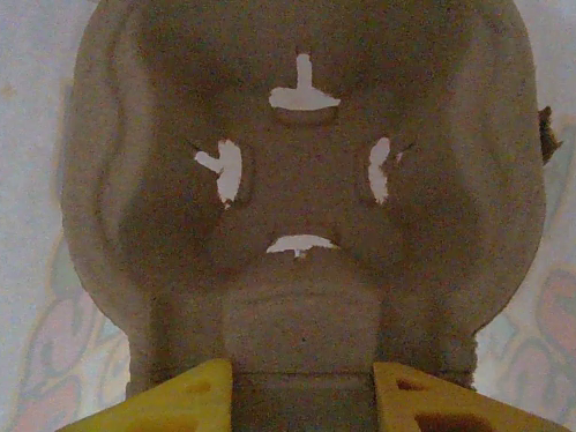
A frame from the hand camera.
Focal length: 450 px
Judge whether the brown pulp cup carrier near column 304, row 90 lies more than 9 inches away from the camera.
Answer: nope
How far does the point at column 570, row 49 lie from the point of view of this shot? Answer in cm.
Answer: 17.4 centimeters
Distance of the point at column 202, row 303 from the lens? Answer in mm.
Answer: 93 millimeters
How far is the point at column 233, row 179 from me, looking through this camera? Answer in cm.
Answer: 13.3 centimeters
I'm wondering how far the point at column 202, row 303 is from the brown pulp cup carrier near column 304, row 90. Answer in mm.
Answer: 71 millimeters
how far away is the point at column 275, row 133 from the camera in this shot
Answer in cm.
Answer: 13.4 centimeters
